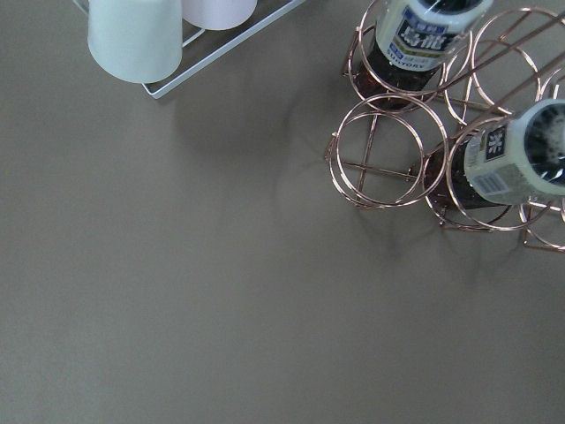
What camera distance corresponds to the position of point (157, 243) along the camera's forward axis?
1.472ft

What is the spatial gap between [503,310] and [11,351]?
1.770 feet

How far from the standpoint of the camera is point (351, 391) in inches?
17.48

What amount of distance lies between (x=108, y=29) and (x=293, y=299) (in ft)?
1.001

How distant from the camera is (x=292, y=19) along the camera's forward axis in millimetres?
447

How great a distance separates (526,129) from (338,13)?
27.0 cm

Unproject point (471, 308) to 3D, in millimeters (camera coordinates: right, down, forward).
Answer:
(204, 102, 443)

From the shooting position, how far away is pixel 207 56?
0.443 m

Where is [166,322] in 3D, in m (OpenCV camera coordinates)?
(-0.127, 0.118, 0.448)

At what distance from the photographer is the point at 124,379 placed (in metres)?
0.447

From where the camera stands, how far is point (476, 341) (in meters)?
0.442

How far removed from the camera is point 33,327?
450 mm

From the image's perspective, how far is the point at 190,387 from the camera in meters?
0.446

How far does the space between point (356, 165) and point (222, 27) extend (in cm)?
19.1

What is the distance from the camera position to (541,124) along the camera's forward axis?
9.77 inches

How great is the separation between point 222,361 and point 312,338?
100 millimetres

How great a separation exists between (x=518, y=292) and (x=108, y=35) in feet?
1.532

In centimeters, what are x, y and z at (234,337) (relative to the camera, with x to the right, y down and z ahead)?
(-5.3, 13.4, 44.6)
